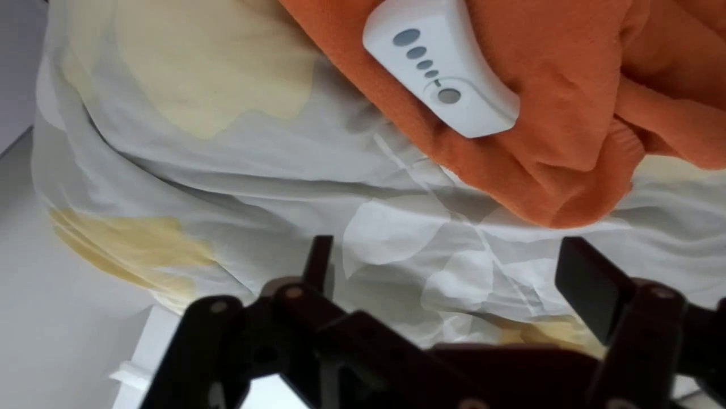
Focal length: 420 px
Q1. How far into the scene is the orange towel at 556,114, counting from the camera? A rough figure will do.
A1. around 31 centimeters

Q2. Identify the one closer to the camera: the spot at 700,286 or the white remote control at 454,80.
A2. the white remote control at 454,80

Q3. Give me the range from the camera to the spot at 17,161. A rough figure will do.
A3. around 63 centimeters

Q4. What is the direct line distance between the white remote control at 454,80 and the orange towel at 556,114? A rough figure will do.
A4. around 10 centimeters

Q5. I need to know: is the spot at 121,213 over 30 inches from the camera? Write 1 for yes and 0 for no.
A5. 0

